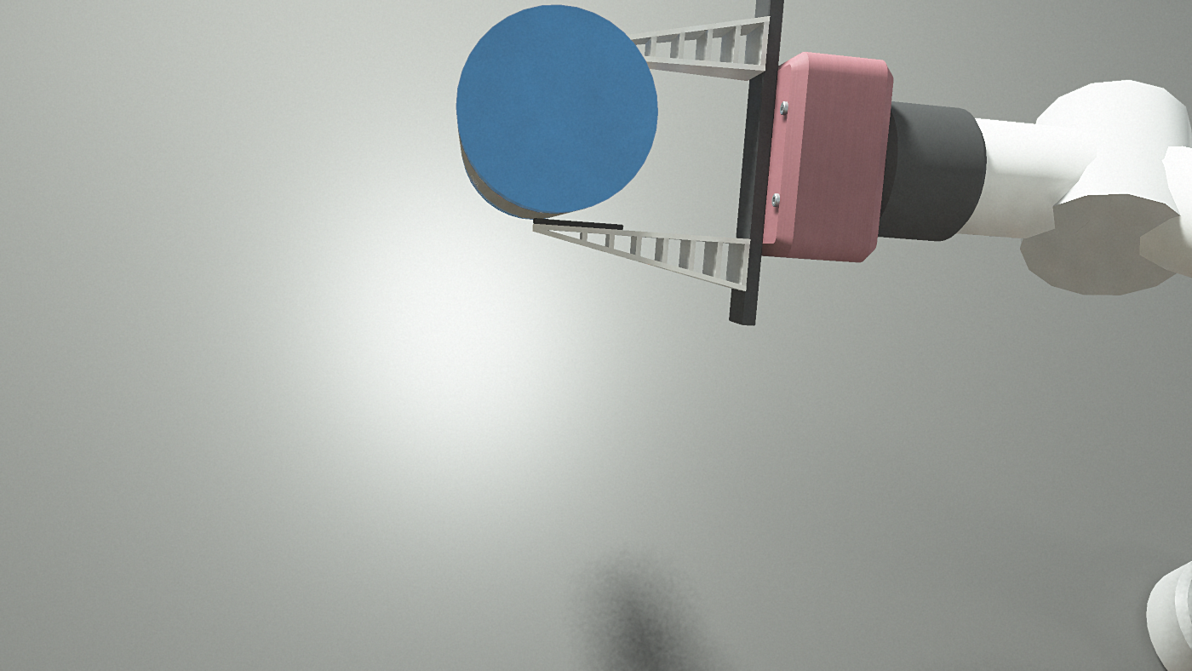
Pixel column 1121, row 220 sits 341 millimetres from the camera.
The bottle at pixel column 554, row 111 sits 257 millimetres from the camera.
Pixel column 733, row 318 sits 358 millimetres from the camera.
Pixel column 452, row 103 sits 692 millimetres from the camera.
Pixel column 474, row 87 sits 254 millimetres from the camera.
